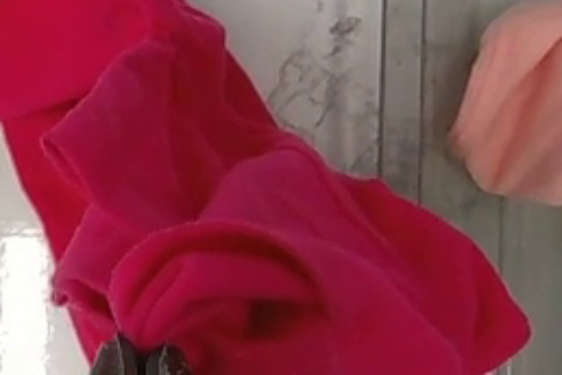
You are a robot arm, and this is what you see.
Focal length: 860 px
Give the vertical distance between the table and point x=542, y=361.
0.0 cm
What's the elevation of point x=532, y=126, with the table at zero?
3.2 cm
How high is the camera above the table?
37.9 cm
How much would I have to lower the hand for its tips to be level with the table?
23.2 cm
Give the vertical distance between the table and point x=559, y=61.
3.3 cm
